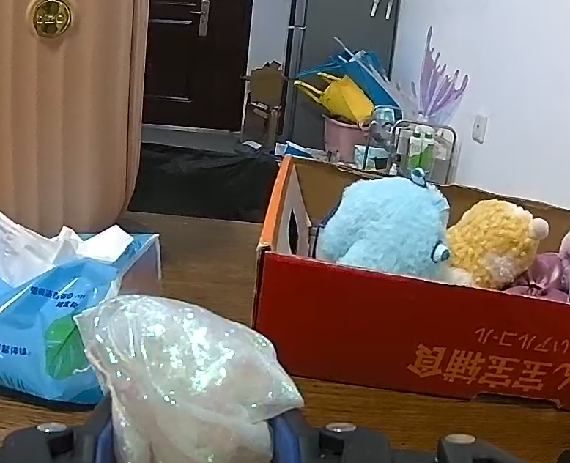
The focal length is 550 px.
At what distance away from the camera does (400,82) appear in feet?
8.817

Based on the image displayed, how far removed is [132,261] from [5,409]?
0.101m

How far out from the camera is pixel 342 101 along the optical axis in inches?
99.91

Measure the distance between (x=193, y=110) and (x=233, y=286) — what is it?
441.7 cm

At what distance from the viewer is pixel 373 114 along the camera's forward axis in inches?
90.31

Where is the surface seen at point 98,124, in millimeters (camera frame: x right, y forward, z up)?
(-119, 336, 71)

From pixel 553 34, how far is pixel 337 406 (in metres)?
1.405

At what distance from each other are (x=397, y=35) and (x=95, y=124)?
9.004ft

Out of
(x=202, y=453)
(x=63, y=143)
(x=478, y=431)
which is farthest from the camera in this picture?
(x=63, y=143)

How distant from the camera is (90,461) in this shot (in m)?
0.094

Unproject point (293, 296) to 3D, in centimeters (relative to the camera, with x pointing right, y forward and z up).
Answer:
(0.4, 27.4, -3.2)

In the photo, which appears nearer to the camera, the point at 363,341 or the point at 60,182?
the point at 363,341

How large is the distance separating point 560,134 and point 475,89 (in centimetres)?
60.2

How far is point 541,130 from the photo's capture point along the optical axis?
138.2cm

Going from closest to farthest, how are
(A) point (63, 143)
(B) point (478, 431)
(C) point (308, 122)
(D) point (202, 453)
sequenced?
(D) point (202, 453), (B) point (478, 431), (A) point (63, 143), (C) point (308, 122)

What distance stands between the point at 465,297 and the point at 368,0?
2.814 metres

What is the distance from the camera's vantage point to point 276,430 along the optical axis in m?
0.121

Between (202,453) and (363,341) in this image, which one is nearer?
(202,453)

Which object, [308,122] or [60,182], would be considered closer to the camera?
[60,182]

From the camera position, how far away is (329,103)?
2.663 m

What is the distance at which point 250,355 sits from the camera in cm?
12.7

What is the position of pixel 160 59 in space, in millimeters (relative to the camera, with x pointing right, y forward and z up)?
(-1015, 4422, 1473)

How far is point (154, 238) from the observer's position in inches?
12.08
